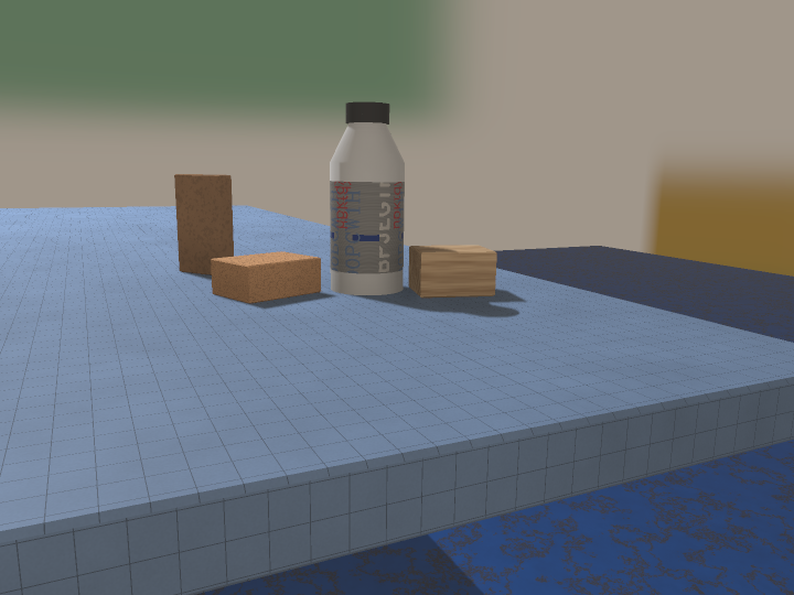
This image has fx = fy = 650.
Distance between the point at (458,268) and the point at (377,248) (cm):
5.6
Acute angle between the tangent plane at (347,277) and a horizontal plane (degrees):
89
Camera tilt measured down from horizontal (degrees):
11
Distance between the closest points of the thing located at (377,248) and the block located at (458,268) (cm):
0.4
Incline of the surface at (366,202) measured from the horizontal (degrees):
90
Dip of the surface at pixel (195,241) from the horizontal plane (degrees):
90
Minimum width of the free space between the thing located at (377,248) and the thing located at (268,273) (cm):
0.9
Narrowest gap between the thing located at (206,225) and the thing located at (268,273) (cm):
5.7
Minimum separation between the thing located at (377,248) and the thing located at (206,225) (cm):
9.4
